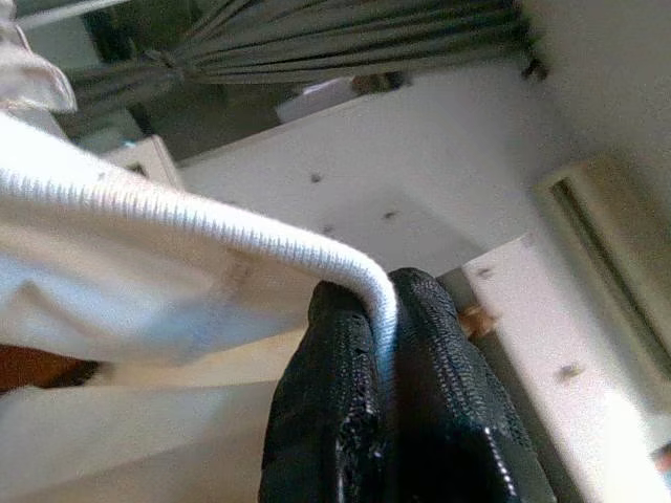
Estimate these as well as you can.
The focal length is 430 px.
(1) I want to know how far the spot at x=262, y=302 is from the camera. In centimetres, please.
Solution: I'd say 10.2 centimetres.
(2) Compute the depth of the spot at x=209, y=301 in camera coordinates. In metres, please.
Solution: It's about 0.103 metres away.
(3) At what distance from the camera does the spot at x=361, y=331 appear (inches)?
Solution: The camera is 2.7 inches from the spot at x=361, y=331.
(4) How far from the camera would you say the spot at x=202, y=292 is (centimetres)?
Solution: Roughly 10.2 centimetres.
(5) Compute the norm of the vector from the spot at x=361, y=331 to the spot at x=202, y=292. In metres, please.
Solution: My estimate is 0.050 metres.
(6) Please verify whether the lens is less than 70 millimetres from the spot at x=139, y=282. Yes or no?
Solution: No
